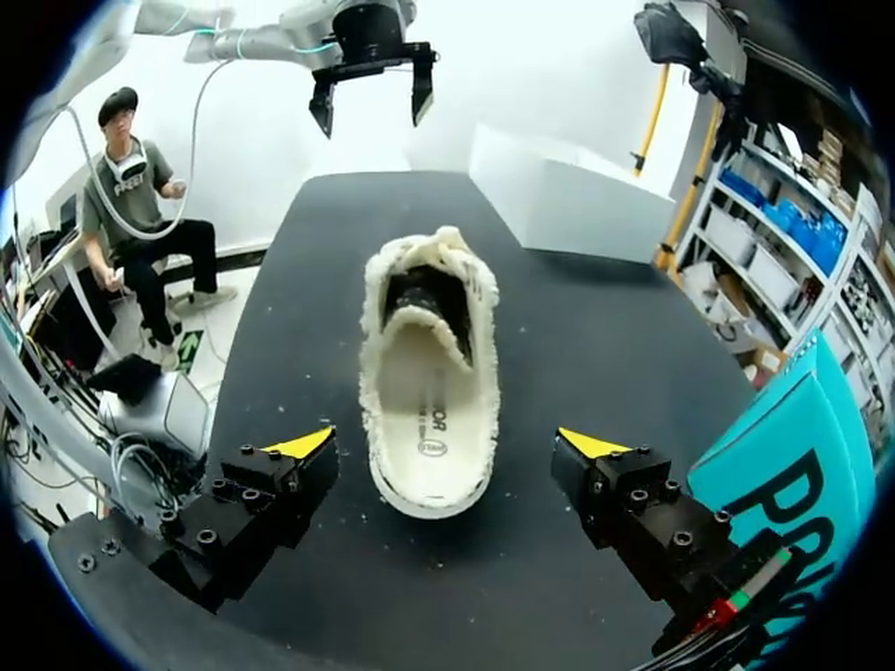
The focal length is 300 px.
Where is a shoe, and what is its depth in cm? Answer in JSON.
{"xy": [425, 348], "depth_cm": 20.9}
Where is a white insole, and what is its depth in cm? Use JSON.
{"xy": [425, 418], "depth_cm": 18.3}
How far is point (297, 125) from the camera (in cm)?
104.9
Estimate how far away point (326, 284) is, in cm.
30.6
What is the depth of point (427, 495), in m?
0.14
